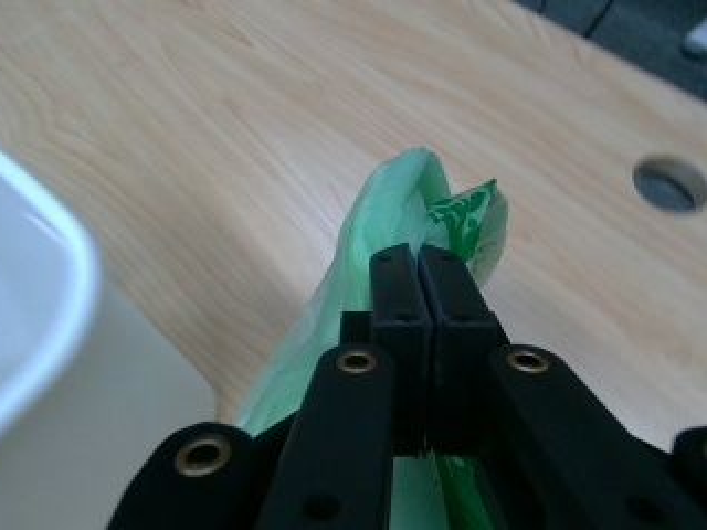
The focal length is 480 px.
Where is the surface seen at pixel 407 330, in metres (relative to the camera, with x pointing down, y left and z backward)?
(0.011, -0.009, -0.078)

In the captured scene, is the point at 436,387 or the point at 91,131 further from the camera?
the point at 91,131

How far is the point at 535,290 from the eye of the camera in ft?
0.938

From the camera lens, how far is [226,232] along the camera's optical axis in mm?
314

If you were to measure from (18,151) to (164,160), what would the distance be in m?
0.112

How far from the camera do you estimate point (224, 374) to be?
27.0 cm

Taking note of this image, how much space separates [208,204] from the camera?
1.067ft

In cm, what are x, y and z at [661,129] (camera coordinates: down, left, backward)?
(-9.9, -22.4, -34.2)

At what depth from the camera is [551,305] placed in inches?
11.06

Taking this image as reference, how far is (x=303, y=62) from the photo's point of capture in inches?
15.24

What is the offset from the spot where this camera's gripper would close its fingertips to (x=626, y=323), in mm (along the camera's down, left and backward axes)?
(28, -147, -162)

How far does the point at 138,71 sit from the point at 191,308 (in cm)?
22.1

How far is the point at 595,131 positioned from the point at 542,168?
0.183 ft

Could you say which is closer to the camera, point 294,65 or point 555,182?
point 555,182

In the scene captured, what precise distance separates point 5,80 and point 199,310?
278mm

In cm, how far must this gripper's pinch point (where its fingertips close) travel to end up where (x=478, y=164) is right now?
24.5

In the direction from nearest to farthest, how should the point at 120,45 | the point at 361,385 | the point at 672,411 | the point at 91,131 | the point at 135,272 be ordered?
1. the point at 361,385
2. the point at 672,411
3. the point at 135,272
4. the point at 91,131
5. the point at 120,45

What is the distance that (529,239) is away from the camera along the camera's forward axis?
30.2 centimetres

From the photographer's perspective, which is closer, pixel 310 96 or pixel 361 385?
pixel 361 385

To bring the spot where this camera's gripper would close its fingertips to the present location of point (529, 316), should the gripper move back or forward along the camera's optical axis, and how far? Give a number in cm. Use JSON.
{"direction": "forward", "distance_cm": 16.6}

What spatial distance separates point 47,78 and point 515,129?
37.1 centimetres

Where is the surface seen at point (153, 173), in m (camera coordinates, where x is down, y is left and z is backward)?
(-0.065, 0.140, -0.340)

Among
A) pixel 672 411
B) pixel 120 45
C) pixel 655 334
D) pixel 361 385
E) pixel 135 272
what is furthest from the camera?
pixel 120 45

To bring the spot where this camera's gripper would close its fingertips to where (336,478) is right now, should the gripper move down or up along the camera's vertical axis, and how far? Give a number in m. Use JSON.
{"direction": "down", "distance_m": 0.017}

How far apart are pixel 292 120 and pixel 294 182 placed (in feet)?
0.189

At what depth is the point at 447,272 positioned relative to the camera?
95 millimetres

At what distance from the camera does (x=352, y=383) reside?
0.068 m
